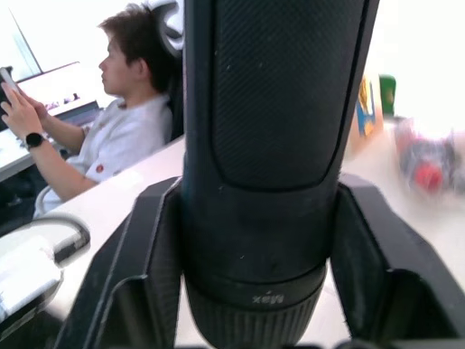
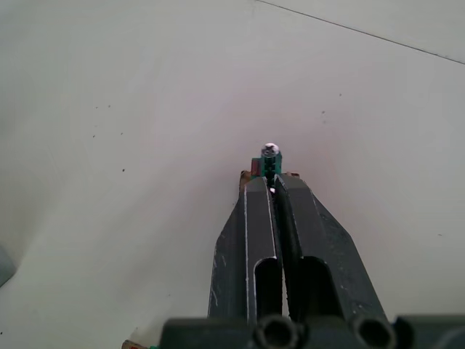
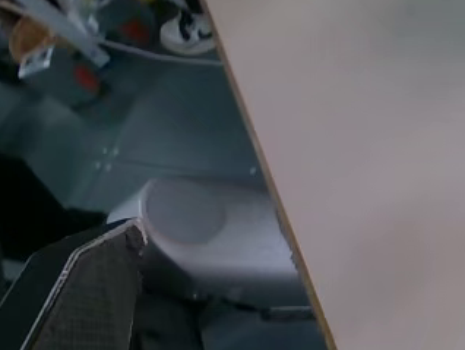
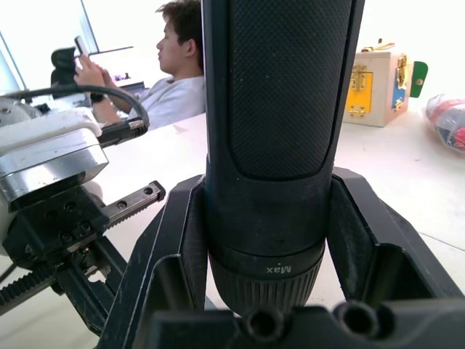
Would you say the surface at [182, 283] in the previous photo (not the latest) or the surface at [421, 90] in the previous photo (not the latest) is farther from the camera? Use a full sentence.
When the surface at [182, 283] in the previous photo (not the latest) and the surface at [421, 90] in the previous photo (not the latest) are compared by camera distance, the farther is the surface at [182, 283] in the previous photo (not the latest).
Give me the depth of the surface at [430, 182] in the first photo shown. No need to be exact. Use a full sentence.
Looking through the camera, the surface at [430, 182] in the first photo shown is about 43 cm away.
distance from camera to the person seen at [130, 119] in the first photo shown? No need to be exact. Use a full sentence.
The camera is separated from the person seen at [130, 119] in the first photo shown by 97 cm.
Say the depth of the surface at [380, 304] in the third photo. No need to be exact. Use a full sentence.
The range from the camera to the surface at [380, 304] in the third photo is 18 cm.
